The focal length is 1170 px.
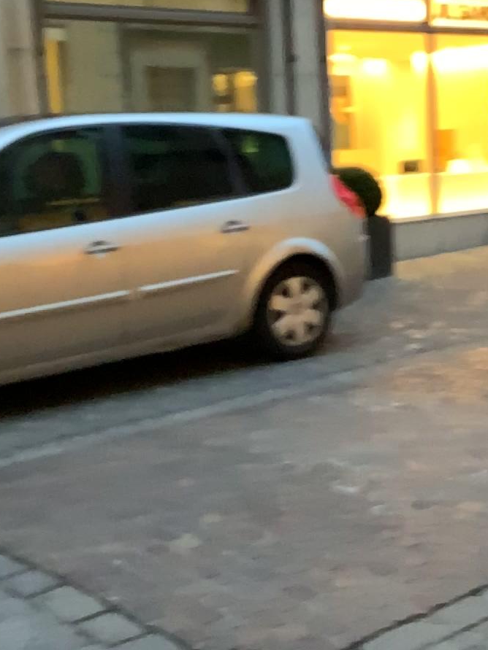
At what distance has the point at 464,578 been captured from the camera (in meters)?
3.64

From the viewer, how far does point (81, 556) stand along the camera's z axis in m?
4.01

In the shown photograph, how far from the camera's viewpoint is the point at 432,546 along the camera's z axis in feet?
12.9

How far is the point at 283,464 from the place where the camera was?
16.0ft

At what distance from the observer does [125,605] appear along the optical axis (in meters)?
3.58

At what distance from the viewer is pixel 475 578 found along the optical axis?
3.64m
